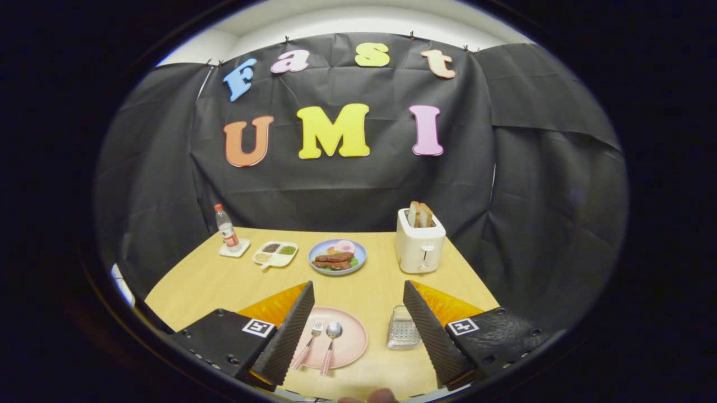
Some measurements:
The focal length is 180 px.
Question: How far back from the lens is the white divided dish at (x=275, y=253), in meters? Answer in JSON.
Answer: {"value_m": 0.565}

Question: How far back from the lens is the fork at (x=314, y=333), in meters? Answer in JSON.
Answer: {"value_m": 0.284}

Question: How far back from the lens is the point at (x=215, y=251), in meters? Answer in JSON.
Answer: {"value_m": 0.535}

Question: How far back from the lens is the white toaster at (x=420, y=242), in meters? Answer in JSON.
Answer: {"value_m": 0.470}

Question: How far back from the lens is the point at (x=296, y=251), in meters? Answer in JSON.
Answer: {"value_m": 0.596}

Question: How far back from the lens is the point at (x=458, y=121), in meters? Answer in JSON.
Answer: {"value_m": 0.788}

